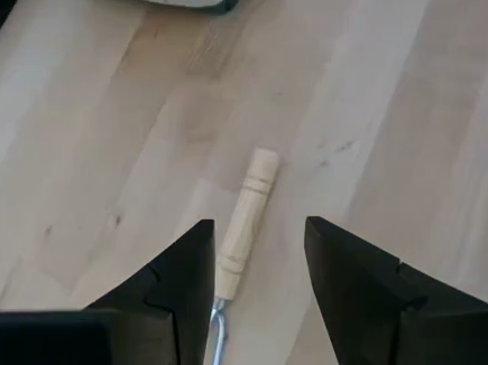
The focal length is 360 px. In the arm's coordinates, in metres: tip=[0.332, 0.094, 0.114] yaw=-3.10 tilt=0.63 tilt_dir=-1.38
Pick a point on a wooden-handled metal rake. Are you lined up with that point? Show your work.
Wooden-handled metal rake: pixel (242, 230)
Going straight down, the gripper lands at: (262, 249)
Gap right in the image ≈ -0.012 m
Gap up in the image ≈ 0.011 m
Image right, in the arm's axes = (cos(yaw), sin(yaw)) = (cos(-3.10), sin(-3.10)) = (-0.999, -0.042)
Image up, in the arm's axes = (-sin(yaw), cos(yaw)) = (0.042, -0.999)
Move = gap right * image right + gap up * image up = -0.012 * (-0.999, -0.042) + 0.011 * (0.042, -0.999) = (0.012, -0.010) m
Goal = tip + move = (0.332, 0.094) + (0.012, -0.010) = (0.344, 0.084) m
Length of the move = sqrt(0.012^2 + (-0.010)^2) = 0.016 m
Lined up (within 0.02 m)? 0.016 < 0.02, so yes
